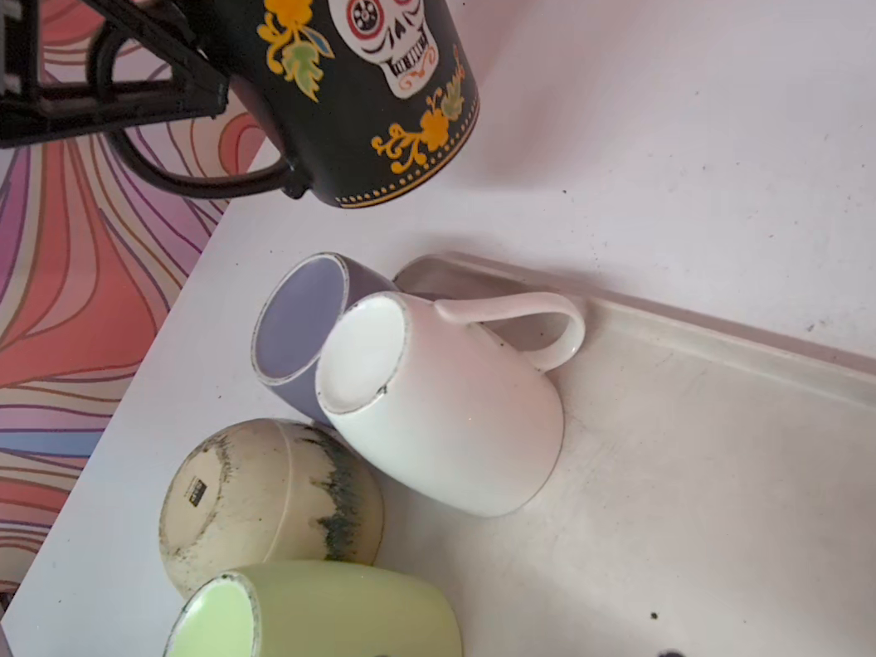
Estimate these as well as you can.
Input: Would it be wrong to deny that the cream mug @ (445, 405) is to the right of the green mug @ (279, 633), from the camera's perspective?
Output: yes
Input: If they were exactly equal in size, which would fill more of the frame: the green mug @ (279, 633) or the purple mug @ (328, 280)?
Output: the green mug
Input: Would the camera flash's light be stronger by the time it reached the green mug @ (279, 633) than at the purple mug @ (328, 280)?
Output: yes
